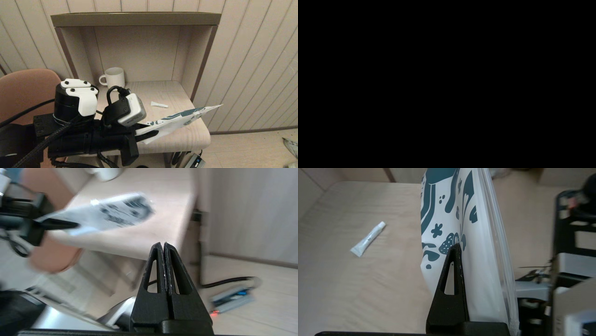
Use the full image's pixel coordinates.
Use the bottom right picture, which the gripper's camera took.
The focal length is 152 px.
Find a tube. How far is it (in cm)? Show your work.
Position in the image: (368, 239)
Endpoints: (354, 254), (385, 222)
Span in the image = sqrt((385 - 354)^2 + (254 - 222)^2) = 45 px
Physical span: about 7.5 cm
Depth = focal length * physical span / span in the image = 152 * 7.5 / 45 = 25.3 cm
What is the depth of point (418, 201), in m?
0.30
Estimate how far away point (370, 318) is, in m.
0.21
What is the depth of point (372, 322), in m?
0.20
